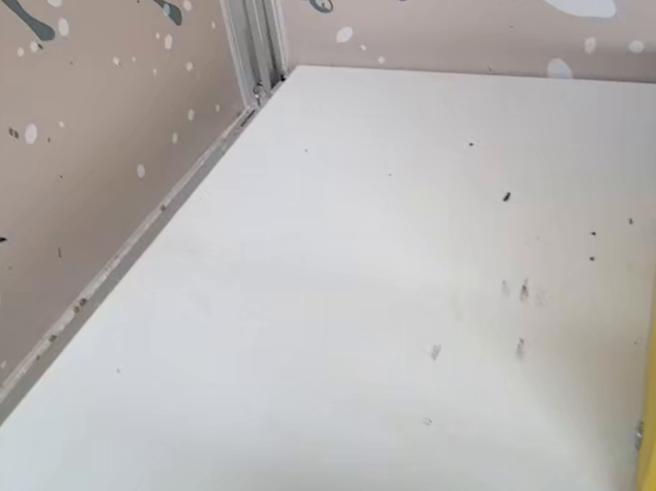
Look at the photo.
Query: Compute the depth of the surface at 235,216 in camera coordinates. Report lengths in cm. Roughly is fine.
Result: That's 43 centimeters.
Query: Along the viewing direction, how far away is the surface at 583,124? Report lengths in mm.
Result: Close to 455 millimeters.
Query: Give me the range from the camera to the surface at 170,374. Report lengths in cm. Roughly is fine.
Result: 34 centimeters, roughly.
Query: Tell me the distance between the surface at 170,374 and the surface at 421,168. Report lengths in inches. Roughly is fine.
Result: My estimate is 9 inches.
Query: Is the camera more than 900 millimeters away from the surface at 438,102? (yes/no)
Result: No
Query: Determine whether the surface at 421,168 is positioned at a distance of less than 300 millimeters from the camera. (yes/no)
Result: No
